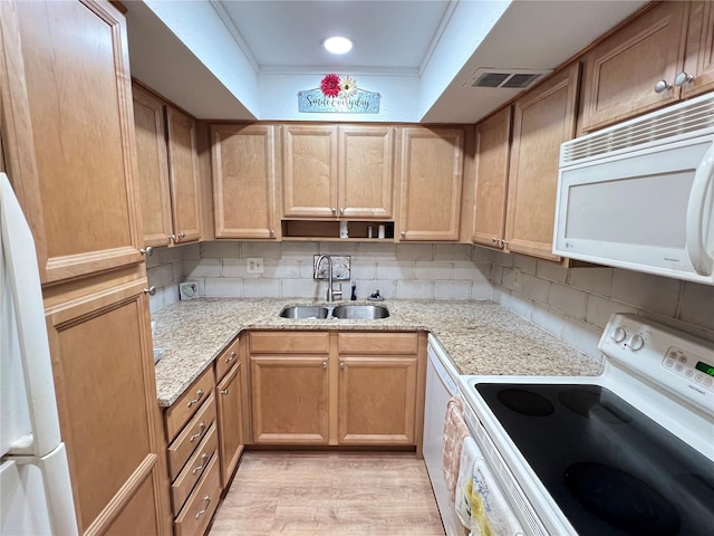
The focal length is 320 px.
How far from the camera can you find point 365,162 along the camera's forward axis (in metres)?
2.21

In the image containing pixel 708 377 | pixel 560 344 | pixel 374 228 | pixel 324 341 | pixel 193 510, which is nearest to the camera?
pixel 708 377

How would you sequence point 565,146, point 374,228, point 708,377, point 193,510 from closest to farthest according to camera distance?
point 708,377, point 565,146, point 193,510, point 374,228

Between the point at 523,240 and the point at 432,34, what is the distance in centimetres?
120

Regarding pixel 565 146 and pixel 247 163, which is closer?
pixel 565 146

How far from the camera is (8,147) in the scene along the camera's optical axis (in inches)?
23.5

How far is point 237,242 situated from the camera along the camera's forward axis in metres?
2.50

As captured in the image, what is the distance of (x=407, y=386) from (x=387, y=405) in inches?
7.2

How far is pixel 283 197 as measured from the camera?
2223 mm

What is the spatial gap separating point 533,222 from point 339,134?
4.40 ft

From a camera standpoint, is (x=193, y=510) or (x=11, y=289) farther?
(x=193, y=510)

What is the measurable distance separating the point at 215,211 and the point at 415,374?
1.71 metres

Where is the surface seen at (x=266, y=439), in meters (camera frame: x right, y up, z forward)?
(-0.59, -1.11, 2.09)

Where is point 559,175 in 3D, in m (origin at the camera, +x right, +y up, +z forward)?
(0.73, 0.33, 1.17)

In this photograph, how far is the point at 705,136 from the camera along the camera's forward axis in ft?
2.21

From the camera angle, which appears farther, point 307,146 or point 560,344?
point 307,146

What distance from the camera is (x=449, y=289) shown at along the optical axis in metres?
2.58

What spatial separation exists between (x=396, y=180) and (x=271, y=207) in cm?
88

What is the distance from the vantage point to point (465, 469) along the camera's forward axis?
1.10m

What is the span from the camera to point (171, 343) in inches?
63.6

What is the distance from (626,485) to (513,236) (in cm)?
114

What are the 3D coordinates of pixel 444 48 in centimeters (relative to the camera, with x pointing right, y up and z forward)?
(44, 110, 162)

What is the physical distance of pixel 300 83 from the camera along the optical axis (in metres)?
2.16
